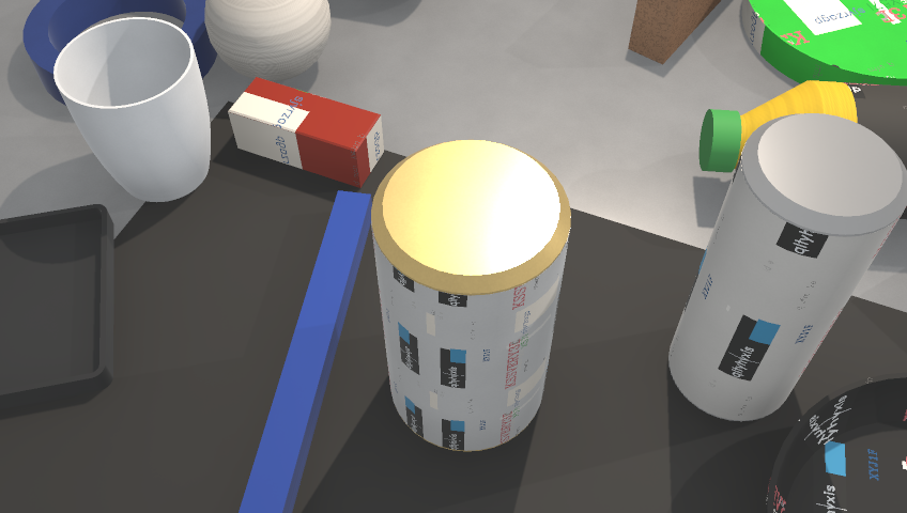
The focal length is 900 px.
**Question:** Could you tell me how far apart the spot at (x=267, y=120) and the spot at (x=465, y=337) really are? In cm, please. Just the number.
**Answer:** 20

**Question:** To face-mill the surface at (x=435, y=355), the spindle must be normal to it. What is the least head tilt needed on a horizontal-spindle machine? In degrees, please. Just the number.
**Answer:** 0

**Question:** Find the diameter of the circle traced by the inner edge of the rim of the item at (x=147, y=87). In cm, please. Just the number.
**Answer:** 6

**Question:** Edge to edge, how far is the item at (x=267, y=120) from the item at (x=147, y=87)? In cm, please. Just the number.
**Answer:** 1

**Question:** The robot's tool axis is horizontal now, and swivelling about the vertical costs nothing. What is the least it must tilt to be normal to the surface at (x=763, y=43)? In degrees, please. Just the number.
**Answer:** 10

